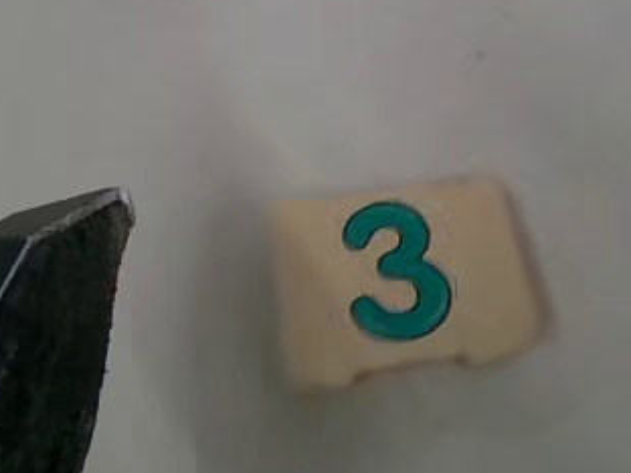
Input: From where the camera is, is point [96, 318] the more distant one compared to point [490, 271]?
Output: no
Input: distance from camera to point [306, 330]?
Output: 11.4 cm
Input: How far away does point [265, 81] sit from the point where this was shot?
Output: 13.2 cm
